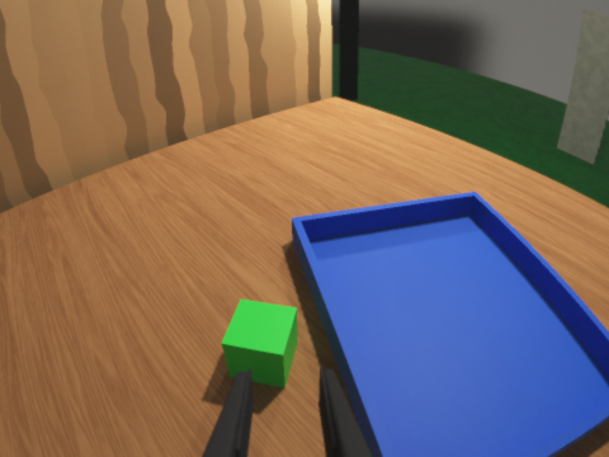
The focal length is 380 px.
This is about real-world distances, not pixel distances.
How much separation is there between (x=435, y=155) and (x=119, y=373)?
487mm

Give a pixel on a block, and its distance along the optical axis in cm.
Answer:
[261,342], 22.7 cm

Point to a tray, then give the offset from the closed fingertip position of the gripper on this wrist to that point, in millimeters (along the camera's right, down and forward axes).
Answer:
[458, 331], offset (126, 27, 157)

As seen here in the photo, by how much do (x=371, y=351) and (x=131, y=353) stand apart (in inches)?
7.05

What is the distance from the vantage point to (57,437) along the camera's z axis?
0.195 m

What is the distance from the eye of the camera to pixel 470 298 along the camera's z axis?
302 millimetres

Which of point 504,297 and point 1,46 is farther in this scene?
point 1,46

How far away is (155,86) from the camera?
0.536 meters

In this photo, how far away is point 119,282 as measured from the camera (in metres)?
0.323

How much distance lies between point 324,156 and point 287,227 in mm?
175

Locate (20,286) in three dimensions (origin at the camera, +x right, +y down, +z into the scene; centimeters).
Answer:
(-28.6, 5.9, 31.2)

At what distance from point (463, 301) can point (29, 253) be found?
0.447m

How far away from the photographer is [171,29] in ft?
1.665

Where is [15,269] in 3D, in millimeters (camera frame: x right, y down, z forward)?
(-311, 45, 332)

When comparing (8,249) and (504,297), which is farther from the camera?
(8,249)

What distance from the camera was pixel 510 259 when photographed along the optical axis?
34.2cm

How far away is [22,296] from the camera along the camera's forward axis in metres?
0.300

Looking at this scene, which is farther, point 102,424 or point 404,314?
point 404,314

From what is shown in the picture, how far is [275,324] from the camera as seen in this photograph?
0.785 ft
